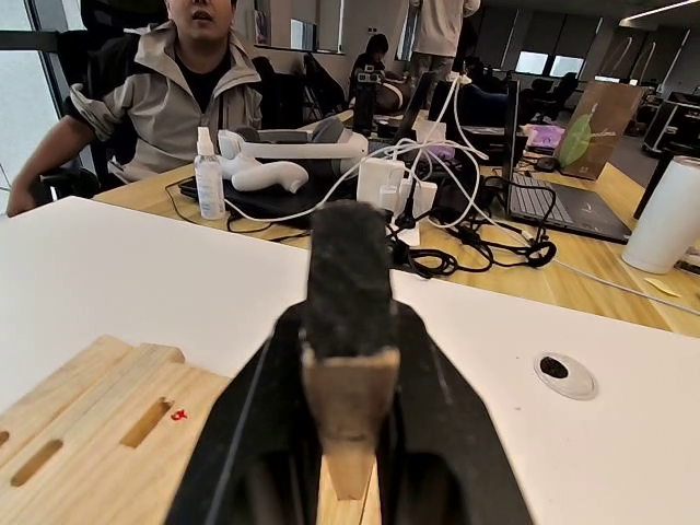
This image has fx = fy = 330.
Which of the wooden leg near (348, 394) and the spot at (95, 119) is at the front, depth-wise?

That would be the wooden leg near (348, 394).

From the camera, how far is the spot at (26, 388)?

Around 25.8 centimetres.

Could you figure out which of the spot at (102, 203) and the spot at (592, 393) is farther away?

The spot at (102, 203) is the farther one.

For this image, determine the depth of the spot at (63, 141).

Roughly 93.9 centimetres.

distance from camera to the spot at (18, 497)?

I'd say 17.5 centimetres.

